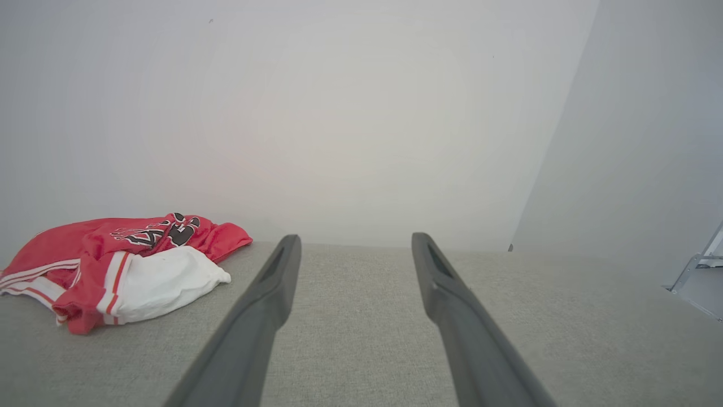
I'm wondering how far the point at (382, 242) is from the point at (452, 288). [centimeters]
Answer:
63.1cm
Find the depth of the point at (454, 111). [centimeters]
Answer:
60.9cm
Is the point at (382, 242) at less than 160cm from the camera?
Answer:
yes
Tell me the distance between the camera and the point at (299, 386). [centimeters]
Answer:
23.1cm
